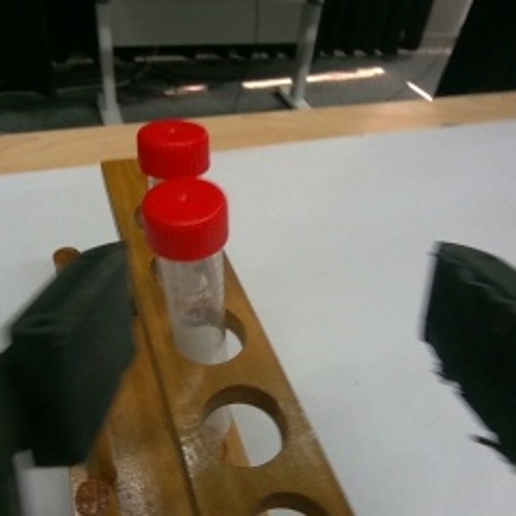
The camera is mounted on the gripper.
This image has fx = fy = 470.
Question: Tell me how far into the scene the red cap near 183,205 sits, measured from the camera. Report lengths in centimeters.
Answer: 11.0 centimeters or so.

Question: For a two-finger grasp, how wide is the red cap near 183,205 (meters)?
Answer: That'd be about 0.019 meters.

